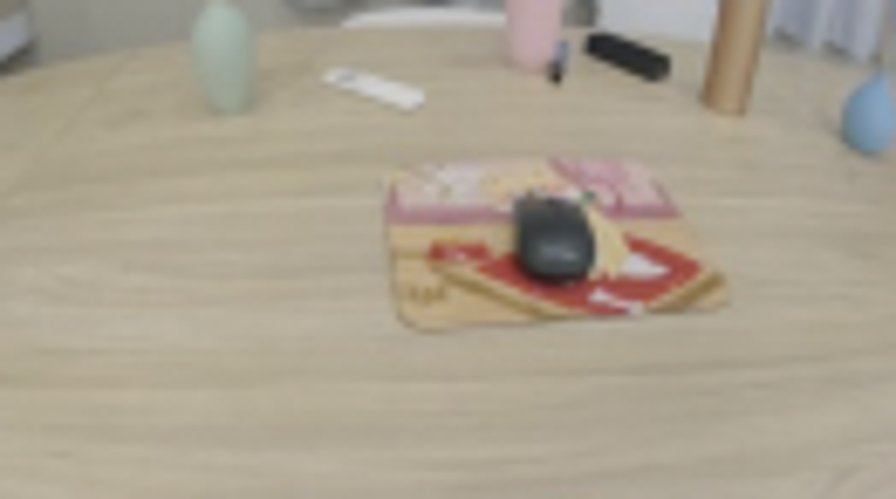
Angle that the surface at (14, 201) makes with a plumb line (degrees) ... 90
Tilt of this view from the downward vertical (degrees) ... 52
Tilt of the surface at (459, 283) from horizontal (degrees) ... 1
